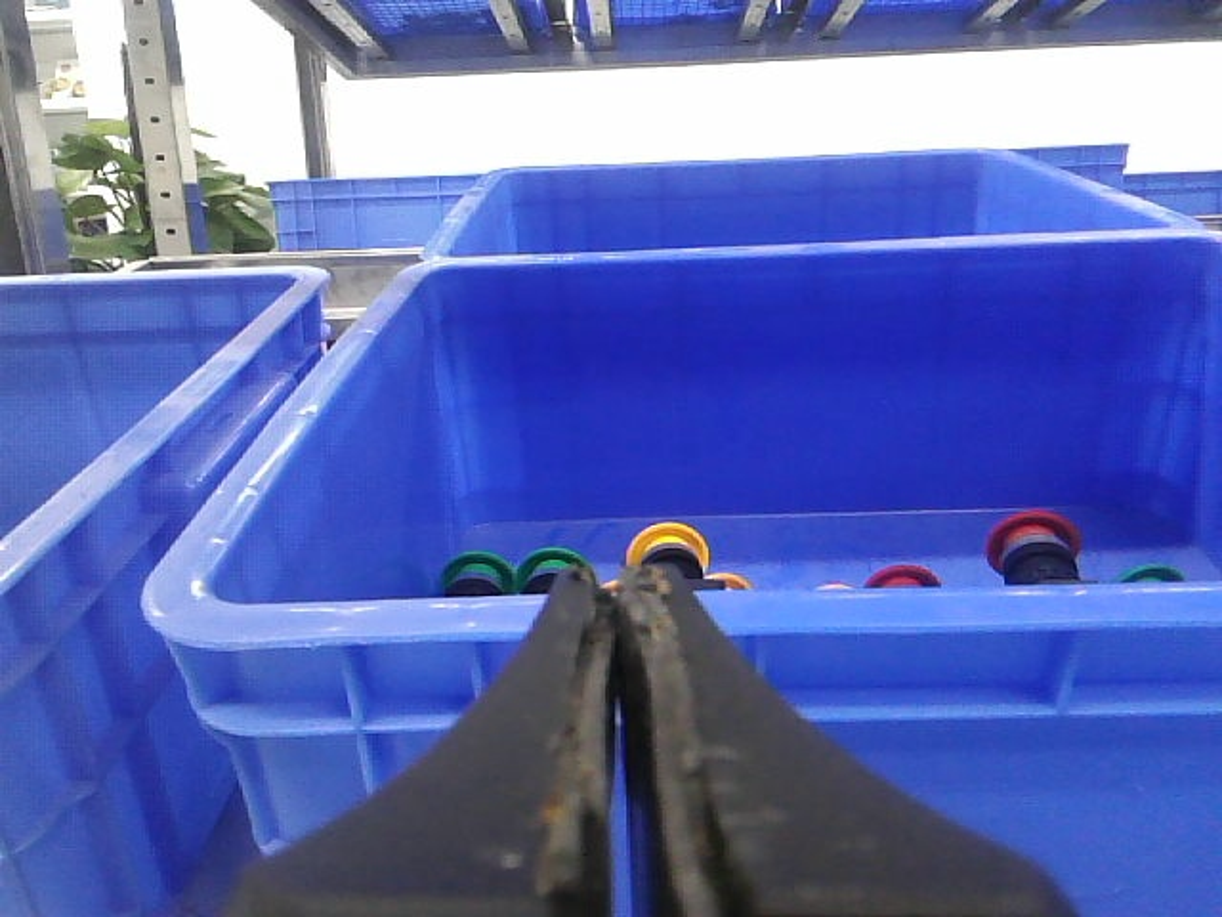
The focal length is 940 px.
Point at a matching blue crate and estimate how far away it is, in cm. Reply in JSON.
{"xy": [969, 191], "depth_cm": 75.2}
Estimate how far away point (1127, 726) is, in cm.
22.1
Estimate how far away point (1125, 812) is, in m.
0.234
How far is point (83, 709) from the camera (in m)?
0.272
